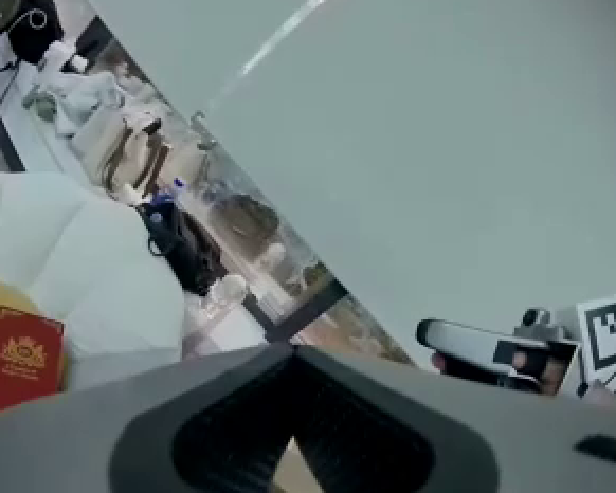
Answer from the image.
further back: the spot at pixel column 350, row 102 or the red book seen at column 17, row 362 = The spot at pixel column 350, row 102
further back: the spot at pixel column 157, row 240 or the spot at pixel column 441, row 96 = The spot at pixel column 441, row 96
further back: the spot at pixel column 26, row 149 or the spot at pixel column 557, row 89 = The spot at pixel column 26, row 149
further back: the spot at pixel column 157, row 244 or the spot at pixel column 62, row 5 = The spot at pixel column 62, row 5
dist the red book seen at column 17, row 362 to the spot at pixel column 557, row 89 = 1.790 metres
